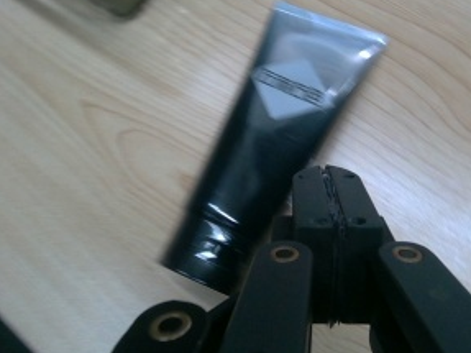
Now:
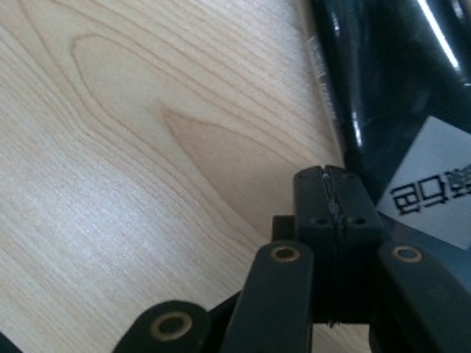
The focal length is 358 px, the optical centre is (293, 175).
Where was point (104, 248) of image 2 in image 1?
[132, 280]
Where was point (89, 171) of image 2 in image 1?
[125, 222]
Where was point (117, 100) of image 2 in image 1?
[148, 171]
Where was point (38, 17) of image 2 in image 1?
[97, 121]
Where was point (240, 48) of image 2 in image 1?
hidden
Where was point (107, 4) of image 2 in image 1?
[145, 110]
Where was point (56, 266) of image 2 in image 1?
[94, 298]
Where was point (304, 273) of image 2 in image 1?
on the gripper
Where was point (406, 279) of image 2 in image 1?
on the gripper
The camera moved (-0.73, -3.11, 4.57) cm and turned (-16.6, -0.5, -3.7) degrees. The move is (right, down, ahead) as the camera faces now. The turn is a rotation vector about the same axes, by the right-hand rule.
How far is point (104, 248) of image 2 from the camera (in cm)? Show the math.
In image 1: (132, 280)
Lens distortion: small
Without the rotation = (132, 280) rotated by (16.6, 0.5, 3.7) degrees = (139, 163)
Disparity in y = 163 - 248 = -85 px
Pixels from centre = 163 - 175 = -12 px
Depth = (focal length * move down - pixels from centre * move ahead) / disparity = (358 * (-3.11) - (-12) * 4.57) / (-85) = (-1113.38 - (-54.84)) / (-85) = -1058.54 / (-85) = 12.5 cm
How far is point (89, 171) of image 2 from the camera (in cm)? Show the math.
In image 1: (125, 222)
Lens distortion: small
Without the rotation = (125, 222) rotated by (16.6, 0.5, 3.7) degrees = (128, 107)
Disparity in y = 107 - 171 = -64 px
Pixels from centre = 107 - 175 = -68 px
Depth = (focal length * move down - pixels from centre * move ahead) / disparity = (358 * (-3.11) - (-68) * 4.57) / (-64) = (-1113.38 - (-310.76)) / (-64) = -802.62 / (-64) = 12.5 cm
